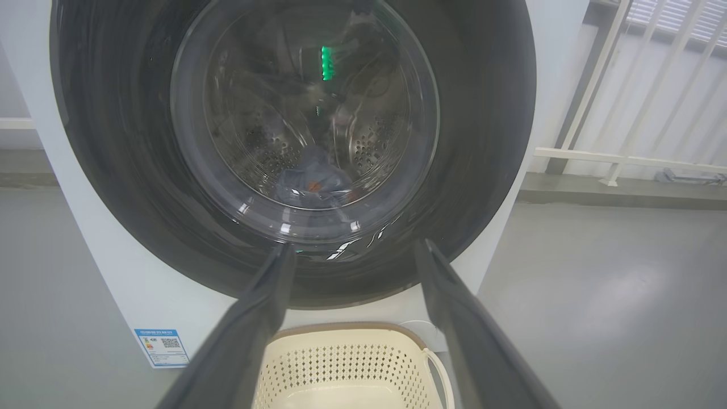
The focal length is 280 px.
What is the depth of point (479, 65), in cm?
27.8
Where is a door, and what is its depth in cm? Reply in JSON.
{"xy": [483, 171], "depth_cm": 32.9}
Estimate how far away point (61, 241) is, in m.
0.71
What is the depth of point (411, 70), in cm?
31.7
